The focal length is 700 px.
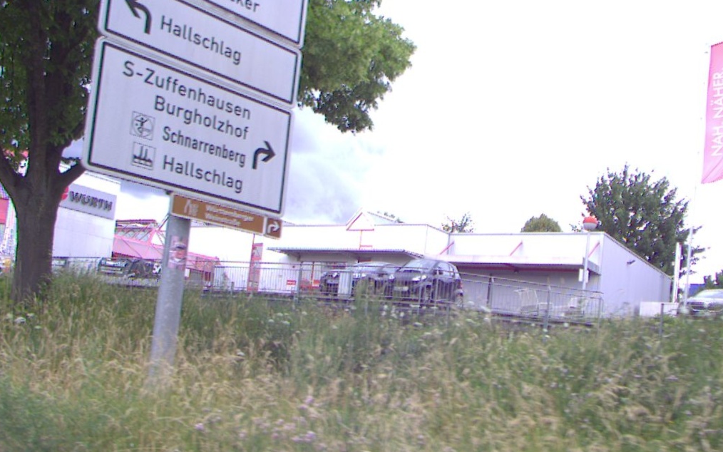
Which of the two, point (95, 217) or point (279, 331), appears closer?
point (279, 331)

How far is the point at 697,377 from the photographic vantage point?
583 cm

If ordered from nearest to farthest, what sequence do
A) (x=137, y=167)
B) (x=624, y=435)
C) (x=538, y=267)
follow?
(x=624, y=435) → (x=137, y=167) → (x=538, y=267)

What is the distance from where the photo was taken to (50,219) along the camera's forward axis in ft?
35.8

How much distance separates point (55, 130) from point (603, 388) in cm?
857

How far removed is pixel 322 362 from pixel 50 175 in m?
6.19

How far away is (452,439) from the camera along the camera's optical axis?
19.8 ft

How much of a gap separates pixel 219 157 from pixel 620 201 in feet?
174

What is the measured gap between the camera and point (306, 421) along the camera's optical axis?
629 centimetres

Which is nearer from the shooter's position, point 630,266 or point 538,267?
point 538,267

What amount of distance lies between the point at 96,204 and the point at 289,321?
3952 cm

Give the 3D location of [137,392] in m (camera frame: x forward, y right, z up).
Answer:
(4.91, -1.54, -1.12)

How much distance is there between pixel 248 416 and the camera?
21.2 feet

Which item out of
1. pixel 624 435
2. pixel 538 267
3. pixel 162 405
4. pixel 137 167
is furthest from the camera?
pixel 538 267

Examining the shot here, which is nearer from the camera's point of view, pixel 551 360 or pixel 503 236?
pixel 551 360

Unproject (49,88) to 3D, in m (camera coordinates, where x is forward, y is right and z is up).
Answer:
(11.02, -4.52, 1.88)

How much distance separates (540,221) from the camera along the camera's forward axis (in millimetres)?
61834

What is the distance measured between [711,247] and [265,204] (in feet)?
184

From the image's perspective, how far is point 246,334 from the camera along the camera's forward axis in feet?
30.2

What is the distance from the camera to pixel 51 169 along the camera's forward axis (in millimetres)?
10818

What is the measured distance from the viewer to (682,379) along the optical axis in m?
6.25

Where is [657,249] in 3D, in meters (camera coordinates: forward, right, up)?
(55.29, 23.84, -1.77)

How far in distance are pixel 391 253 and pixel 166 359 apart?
3996cm
